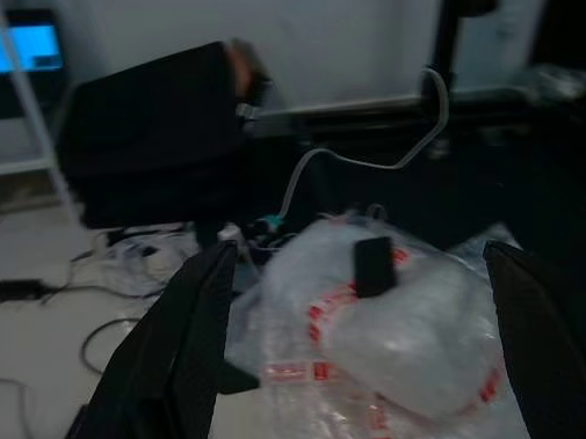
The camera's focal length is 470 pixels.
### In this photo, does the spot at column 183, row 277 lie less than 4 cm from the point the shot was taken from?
no

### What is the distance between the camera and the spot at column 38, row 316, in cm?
105.4 cm

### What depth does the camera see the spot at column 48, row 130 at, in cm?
113.3 cm

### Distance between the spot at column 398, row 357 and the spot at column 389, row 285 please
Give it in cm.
13.0 cm

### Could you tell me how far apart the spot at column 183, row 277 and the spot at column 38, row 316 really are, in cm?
111.4 cm

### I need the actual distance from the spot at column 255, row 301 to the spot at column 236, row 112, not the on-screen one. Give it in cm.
45.0 cm

